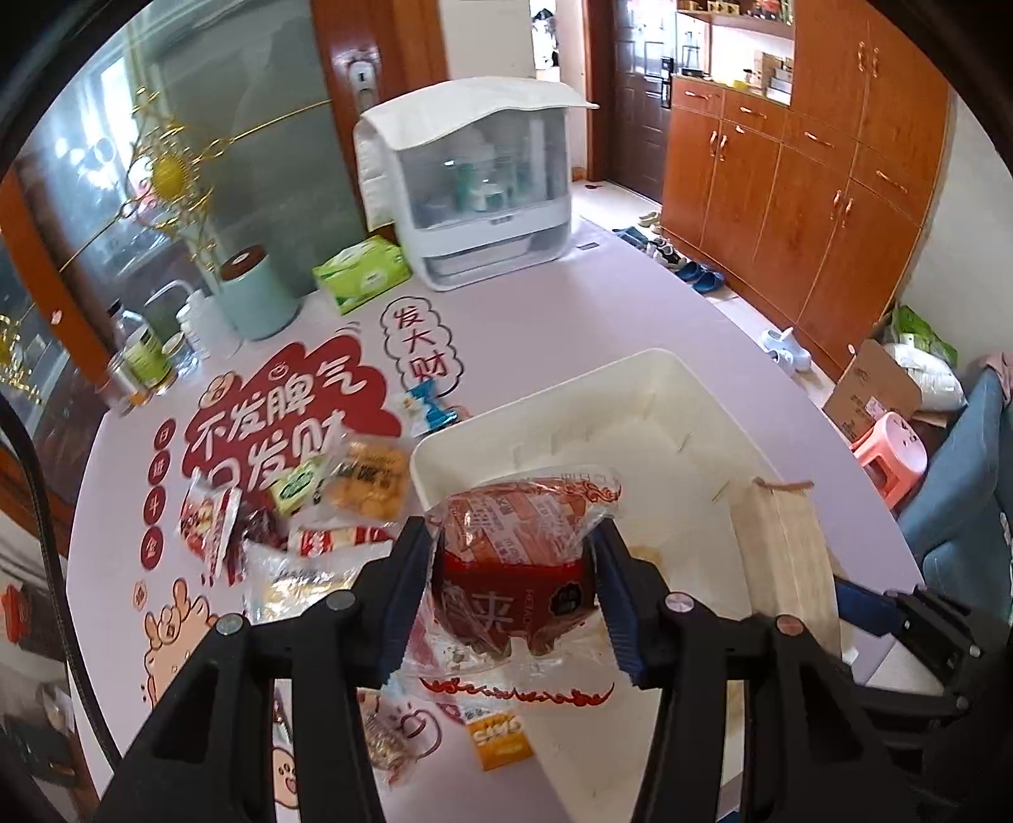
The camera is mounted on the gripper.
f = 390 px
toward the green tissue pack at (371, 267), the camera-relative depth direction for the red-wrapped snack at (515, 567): farther
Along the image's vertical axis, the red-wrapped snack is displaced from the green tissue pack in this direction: down.
